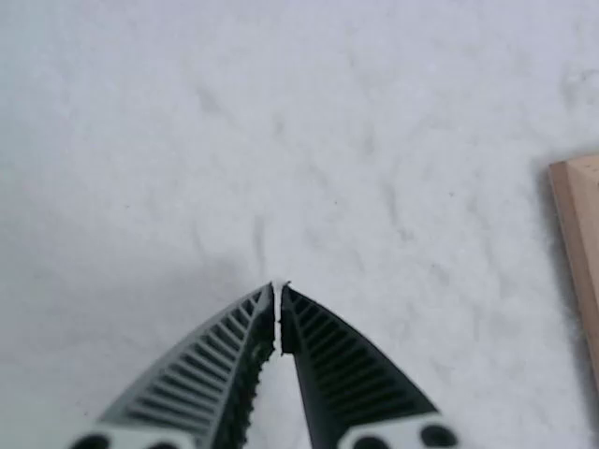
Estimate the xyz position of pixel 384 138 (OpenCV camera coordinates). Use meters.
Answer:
(0.028, -0.028, 0.138)

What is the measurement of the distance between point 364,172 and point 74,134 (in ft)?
0.30

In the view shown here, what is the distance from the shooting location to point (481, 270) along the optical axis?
0.458ft

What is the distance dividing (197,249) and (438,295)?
3.12 inches

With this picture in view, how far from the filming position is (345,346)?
98mm

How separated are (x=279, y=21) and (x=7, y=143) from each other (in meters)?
0.09

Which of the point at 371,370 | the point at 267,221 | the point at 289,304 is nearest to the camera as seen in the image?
the point at 371,370

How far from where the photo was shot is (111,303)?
0.431 ft

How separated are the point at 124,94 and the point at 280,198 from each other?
2.29 inches

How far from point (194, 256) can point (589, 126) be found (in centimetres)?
13.8

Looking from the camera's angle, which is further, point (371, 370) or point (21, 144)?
point (21, 144)

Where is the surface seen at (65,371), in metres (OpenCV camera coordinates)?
(-0.072, 0.045, 0.131)

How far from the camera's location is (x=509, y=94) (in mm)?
140

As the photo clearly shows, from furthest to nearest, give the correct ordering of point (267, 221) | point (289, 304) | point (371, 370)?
1. point (267, 221)
2. point (289, 304)
3. point (371, 370)

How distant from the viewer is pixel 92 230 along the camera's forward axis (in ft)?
0.43

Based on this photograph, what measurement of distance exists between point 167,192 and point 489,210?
10.4cm

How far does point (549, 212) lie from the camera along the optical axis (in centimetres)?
14.1

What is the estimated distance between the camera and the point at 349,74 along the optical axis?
0.14 m

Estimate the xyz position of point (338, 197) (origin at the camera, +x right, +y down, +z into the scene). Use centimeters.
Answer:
(1.3, -0.9, 13.7)

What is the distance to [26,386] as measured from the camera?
13.0 cm

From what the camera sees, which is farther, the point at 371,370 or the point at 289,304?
the point at 289,304

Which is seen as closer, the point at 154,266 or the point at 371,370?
the point at 371,370

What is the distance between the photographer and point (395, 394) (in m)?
0.09
